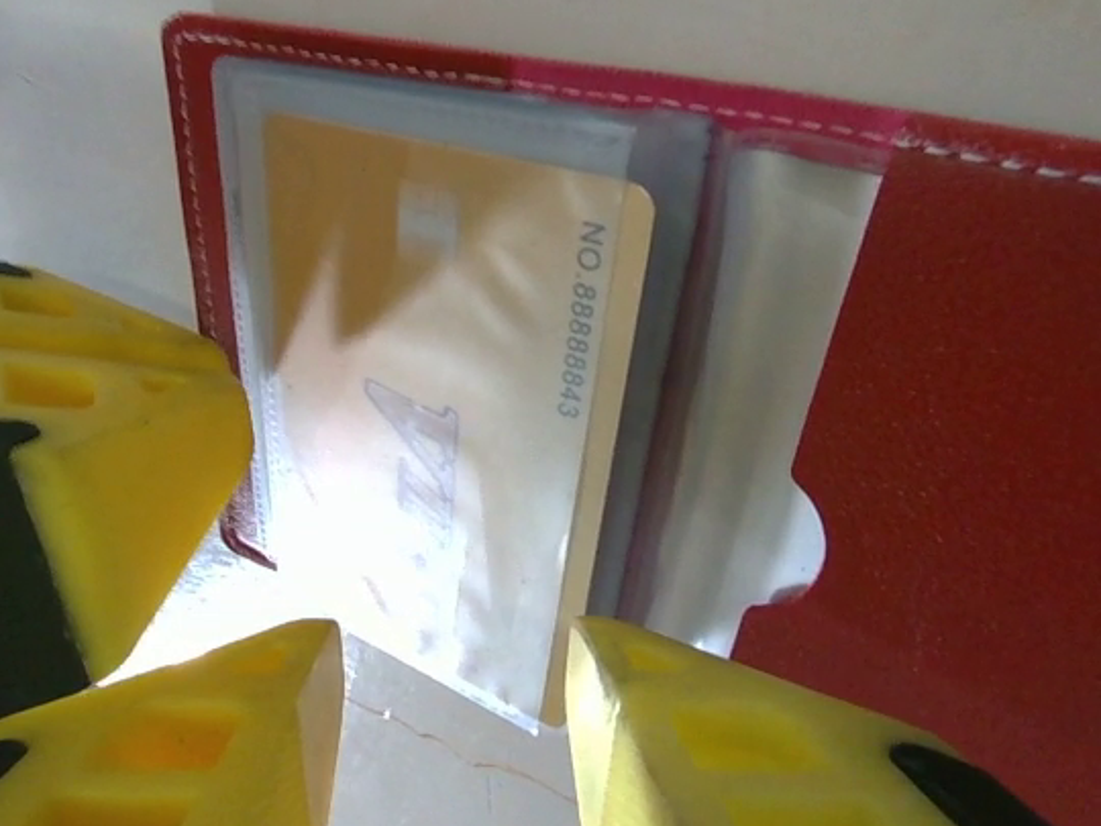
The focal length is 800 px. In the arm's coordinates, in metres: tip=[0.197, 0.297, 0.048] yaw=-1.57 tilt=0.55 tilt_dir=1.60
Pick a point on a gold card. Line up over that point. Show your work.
Gold card: pixel (410, 394)
Spot straight below the gripper: (543, 548)
Gap right in the picture ≈ -0.022 m
Gap up in the picture ≈ 0.018 m
Picture right, in the arm's axes = (cos(yaw), sin(yaw)) = (cos(-1.57), sin(-1.57)) = (0.001, -1.000)
Picture up, in the arm's axes = (-sin(yaw), cos(yaw)) = (1.000, 0.001)
Move = gap right × picture right + gap up × picture up = -0.022 × (0.001, -1.000) + 0.018 × (1.000, 0.001) = (0.018, 0.022) m
New position = tip + move = (0.197, 0.297) + (0.018, 0.022) = (0.215, 0.319) m
Length of the move = √(0.018² + 0.022²) = 0.028 m
Already lined up (within 0.02 m)? 0.028 ≥ 0.02, so no
